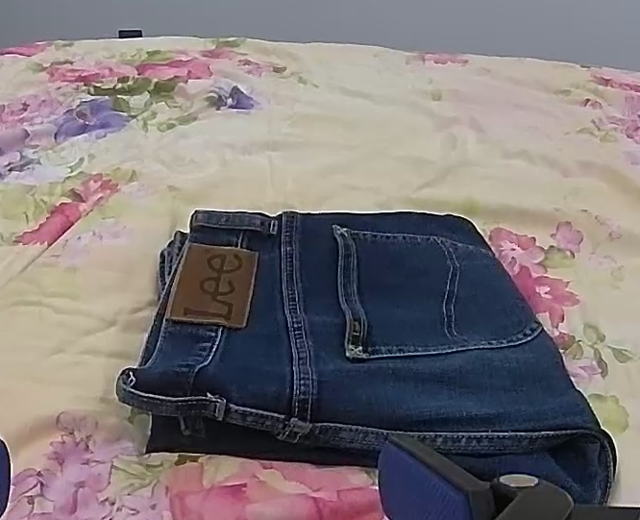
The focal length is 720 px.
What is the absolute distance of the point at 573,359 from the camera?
1.615ft

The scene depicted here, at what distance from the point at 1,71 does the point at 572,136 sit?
0.82 meters

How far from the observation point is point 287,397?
1.275 ft

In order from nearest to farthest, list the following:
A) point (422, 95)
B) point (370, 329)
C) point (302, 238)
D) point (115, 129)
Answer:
point (370, 329) → point (302, 238) → point (115, 129) → point (422, 95)

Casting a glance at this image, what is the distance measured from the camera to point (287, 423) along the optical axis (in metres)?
0.39

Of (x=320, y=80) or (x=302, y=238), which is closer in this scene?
(x=302, y=238)

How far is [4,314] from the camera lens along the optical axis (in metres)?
0.48

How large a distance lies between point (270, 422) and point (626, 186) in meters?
0.50

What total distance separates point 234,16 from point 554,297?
1.93m

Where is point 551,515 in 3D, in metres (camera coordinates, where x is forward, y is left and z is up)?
(0.091, -0.033, -0.034)

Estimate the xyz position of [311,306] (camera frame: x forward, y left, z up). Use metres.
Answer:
(0.482, 0.005, -0.031)

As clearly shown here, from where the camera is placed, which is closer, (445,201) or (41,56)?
(445,201)

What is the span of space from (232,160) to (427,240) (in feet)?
0.82

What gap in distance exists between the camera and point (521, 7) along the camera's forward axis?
6.760ft

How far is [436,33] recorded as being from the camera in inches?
84.84

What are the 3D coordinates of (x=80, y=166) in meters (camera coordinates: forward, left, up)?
(0.700, 0.243, 0.097)

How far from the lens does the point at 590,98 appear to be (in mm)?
943

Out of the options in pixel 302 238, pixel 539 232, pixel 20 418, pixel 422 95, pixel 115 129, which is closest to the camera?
pixel 20 418

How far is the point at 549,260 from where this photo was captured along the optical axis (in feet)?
1.97

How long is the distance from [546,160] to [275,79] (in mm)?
391

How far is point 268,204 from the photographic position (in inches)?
25.32

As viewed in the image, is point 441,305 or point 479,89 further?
point 479,89

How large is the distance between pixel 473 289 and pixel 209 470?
236mm
